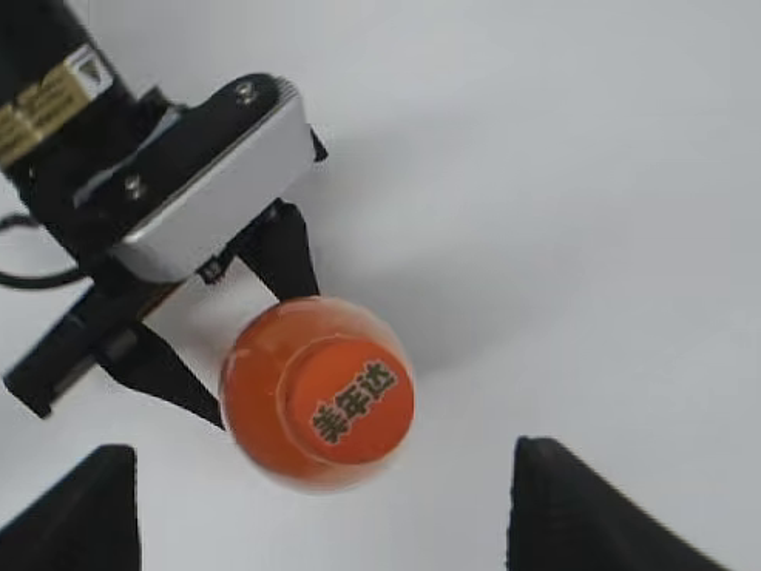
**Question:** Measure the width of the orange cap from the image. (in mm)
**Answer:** 31

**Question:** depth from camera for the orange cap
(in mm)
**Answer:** 171

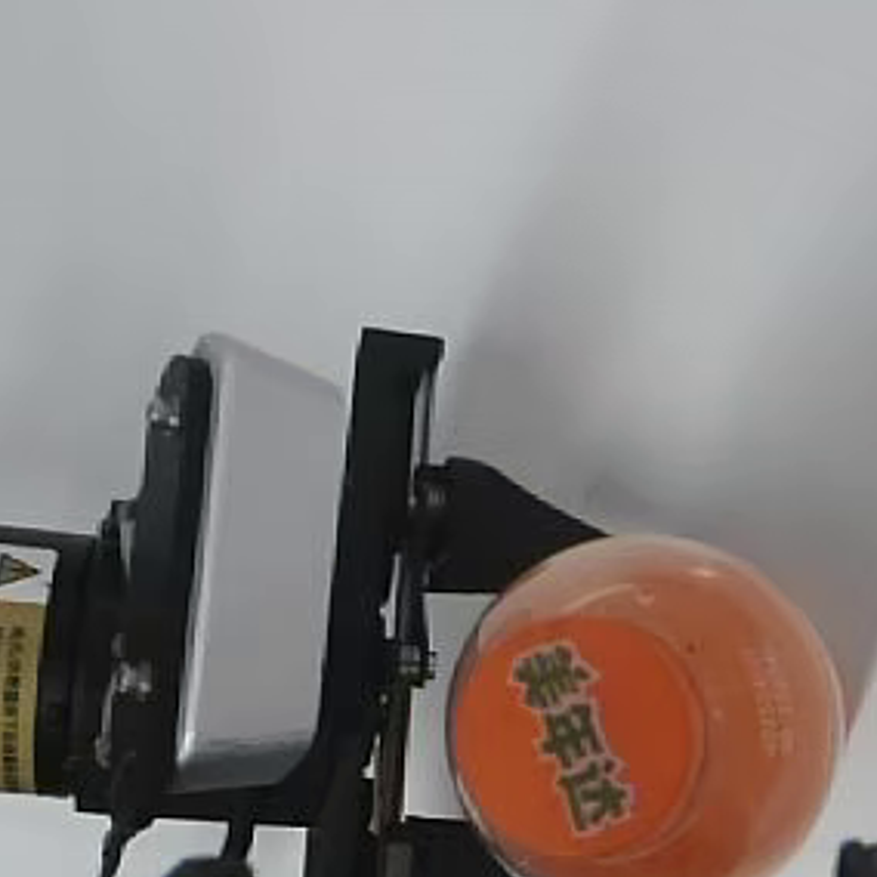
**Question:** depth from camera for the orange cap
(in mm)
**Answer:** 175

